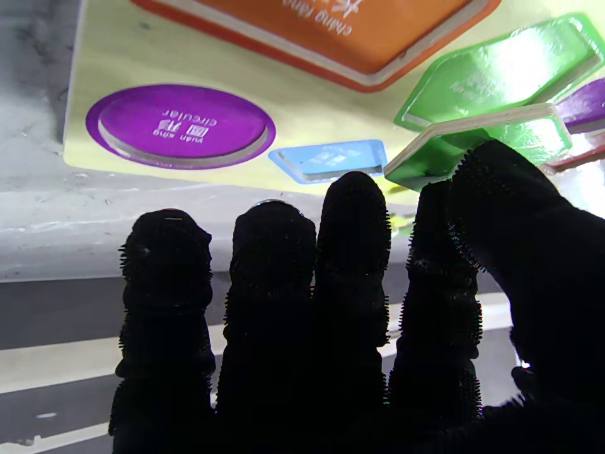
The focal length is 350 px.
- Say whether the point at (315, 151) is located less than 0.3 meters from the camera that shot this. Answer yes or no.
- yes
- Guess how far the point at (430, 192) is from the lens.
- approx. 0.109 meters
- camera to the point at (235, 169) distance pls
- approx. 0.133 meters
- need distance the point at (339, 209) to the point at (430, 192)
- approx. 0.034 meters
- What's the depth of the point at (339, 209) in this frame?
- approx. 0.096 meters
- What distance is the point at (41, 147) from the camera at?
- approx. 0.110 meters
